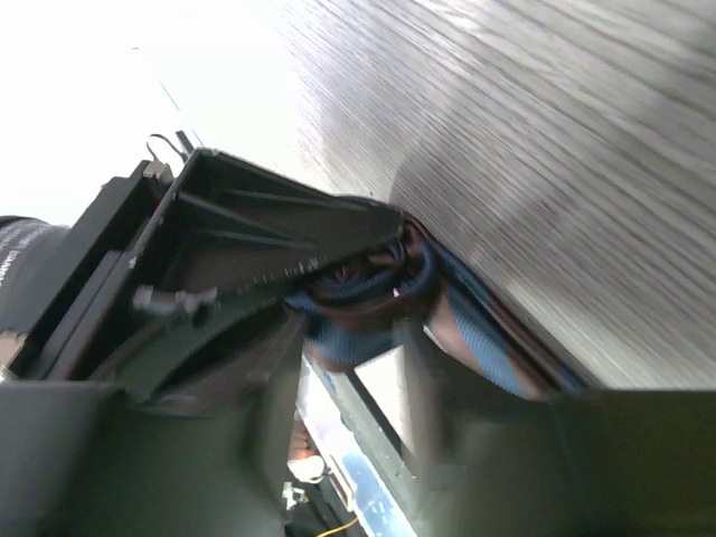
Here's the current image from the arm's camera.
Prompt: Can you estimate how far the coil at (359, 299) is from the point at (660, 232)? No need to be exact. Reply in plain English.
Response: In the real scene, the point at (660, 232) and the coil at (359, 299) are separated by 0.09 m, point to point.

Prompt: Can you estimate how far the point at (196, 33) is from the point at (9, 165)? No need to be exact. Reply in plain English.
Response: In the real scene, the point at (9, 165) and the point at (196, 33) are separated by 0.64 m, point to point.

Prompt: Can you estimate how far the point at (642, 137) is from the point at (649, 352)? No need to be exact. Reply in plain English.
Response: In the real scene, the point at (649, 352) and the point at (642, 137) are separated by 0.05 m, point to point.

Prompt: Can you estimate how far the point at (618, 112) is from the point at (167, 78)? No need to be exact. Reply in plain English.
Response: In the real scene, the point at (167, 78) and the point at (618, 112) are separated by 0.54 m, point to point.

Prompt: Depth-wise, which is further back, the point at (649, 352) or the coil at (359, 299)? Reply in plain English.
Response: In this photo, of the point at (649, 352) and the coil at (359, 299), the more distant one is the coil at (359, 299).

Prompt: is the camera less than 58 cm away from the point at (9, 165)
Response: no

